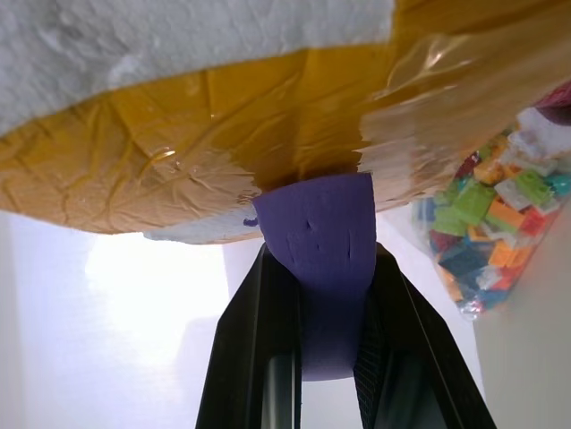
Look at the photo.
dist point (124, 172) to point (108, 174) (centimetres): 0.3
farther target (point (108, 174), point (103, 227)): point (103, 227)
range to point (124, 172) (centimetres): 6.7
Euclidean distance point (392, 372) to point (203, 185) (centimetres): 5.1
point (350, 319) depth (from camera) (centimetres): 7.3
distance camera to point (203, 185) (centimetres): 7.2
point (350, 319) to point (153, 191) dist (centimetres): 4.9
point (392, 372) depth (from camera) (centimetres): 6.3
